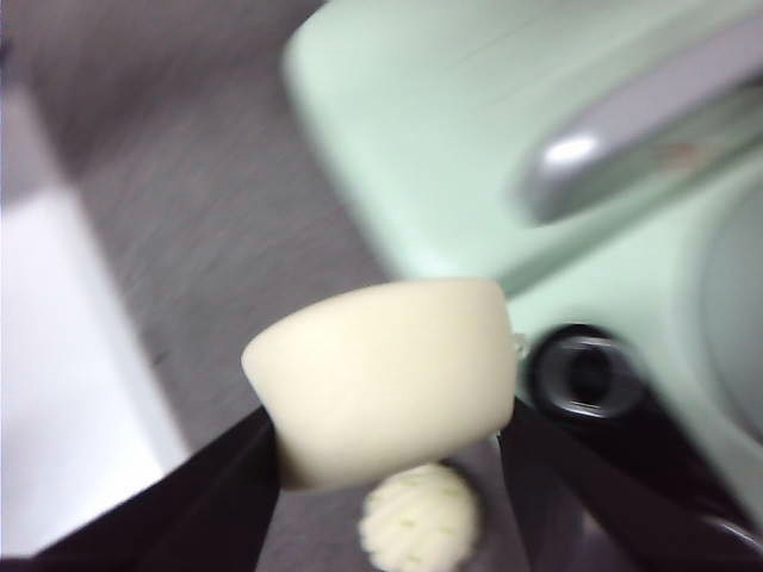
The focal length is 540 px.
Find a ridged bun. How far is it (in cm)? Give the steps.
Pixel: (419, 517)
Edges: (361, 517), (479, 517)
Apparent span = 479 - 361 = 118 px
Actual span ≈ 5.7 cm
Distance from the camera = focal length · actual span / apparent span = 540 · 5.7 / 118 = 26.1 cm
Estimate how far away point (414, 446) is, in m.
0.10
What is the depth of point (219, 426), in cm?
30.1
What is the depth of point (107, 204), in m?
0.34
